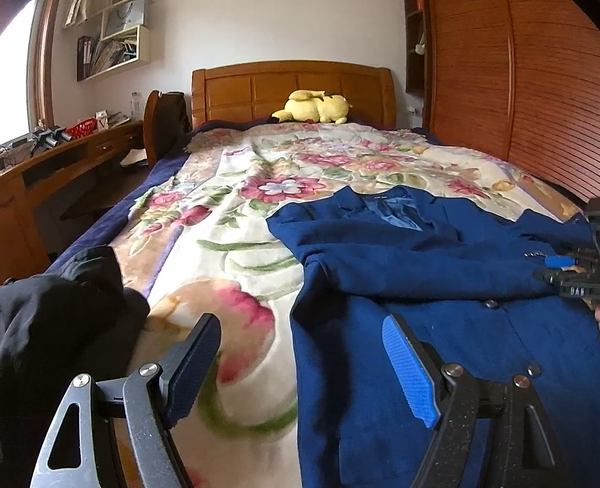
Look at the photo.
(1) what's the gap in depth from the floral quilted bedspread at (241, 205) to the surface at (232, 111)
Measure in cm.
Solution: 97.1 cm.
(2) In this picture, how far from the camera is the surface at (475, 249)? Measure in cm.
Solution: Estimated at 34.7 cm.
(3) How distant is the surface at (271, 96) from the floral quilted bedspread at (241, 205)? Measure in cm.
Solution: I'd say 131.8 cm.
(4) Does the gap between the lens and the surface at (135, 348) exceed 30 cm? True or false?
Solution: False.
(5) Please compute the straight-line distance between the surface at (260, 107) and the surface at (475, 249). Measure in cm.
Solution: The distance is about 155.7 cm.
(6) depth of the surface at (271, 96)
Measure in cm.
Solution: Roughly 148.7 cm.
